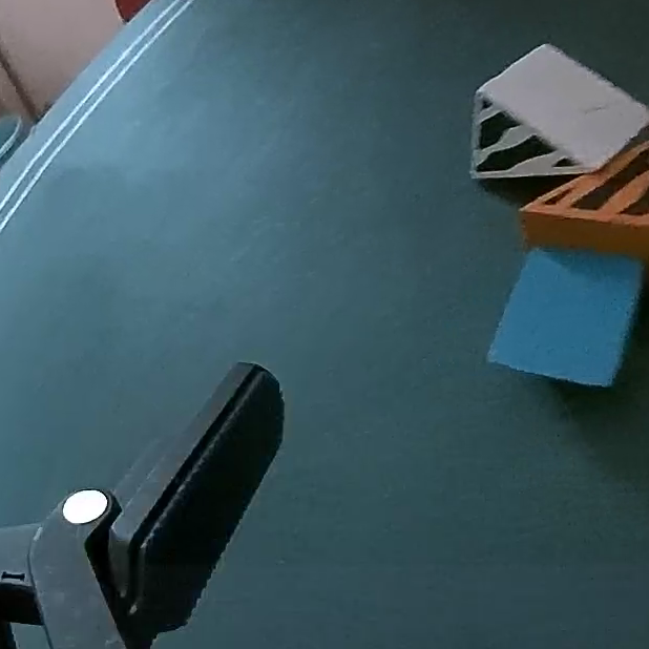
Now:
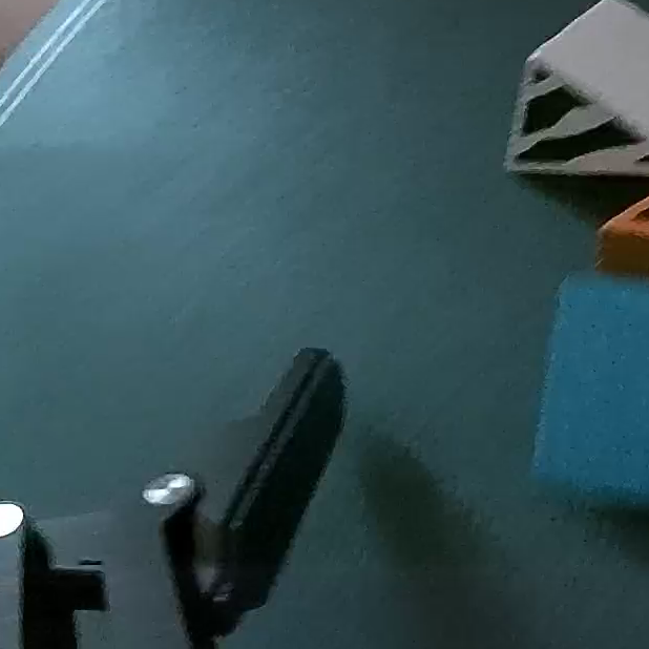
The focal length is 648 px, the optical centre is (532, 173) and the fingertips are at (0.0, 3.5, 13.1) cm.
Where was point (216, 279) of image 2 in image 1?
[237, 275]
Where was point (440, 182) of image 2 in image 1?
[419, 189]
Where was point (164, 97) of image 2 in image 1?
[200, 133]
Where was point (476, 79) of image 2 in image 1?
[455, 107]
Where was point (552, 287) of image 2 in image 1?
[512, 267]
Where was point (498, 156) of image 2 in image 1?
[465, 167]
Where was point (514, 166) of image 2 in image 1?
[476, 174]
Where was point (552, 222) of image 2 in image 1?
[503, 216]
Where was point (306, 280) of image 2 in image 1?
[308, 271]
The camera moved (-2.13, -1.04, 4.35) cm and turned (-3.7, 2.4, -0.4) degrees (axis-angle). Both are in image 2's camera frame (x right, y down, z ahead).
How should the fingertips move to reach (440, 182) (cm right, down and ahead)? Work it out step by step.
In image 1: (419, 189)
Lens distortion: small
With the camera's turn undone = (419, 189) rotated by (3.7, -2.4, 0.4) degrees = (391, 146)
Parallax in x = 391 − 440 = -49 px
Pixels from centre = 391 − 532 = -141 px
Depth = (focal length × move right − pixels from centre × move ahead) ÷ parallax = (648 × (-2.13) − (-141) × 4.35) ÷ (-49) = (-1380.24 − (-613.35)) ÷ (-49) = -766.89 ÷ (-49) = 15.7 cm
Right of the camera = (x − centre x) × depth ÷ focal length = (440 − 532) × 15.7 ÷ 648 = -2.2 cm
Down from the camera = (y − centre y) × depth ÷ focal length = (182 − 173) × 15.7 ÷ 648 = 0.2 cm
From the fingertips = (right, down, depth) − fingertips = (-2.2, 0.2, 15.7) − (0.0, 3.5, 13.1) = (-2.2, -3.3, 2.6) cm
Would closing now pinch that exact spot? no
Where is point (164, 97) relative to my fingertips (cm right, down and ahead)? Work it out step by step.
In image 1: (200, 133)
Lens distortion: too large to triangulate
Depth ≈ 19.9 cm
Right of the camera ≈ -12.9 cm
Down from the camera ≈ -2.7 cm
From the fingertips = (right, down, depth) − fingertips = (-12.9, -2.7, 19.9) − (0.0, 3.5, 13.1) = (-12.9, -6.2, 6.8) cm
Would closing now pinch that exact spot? no
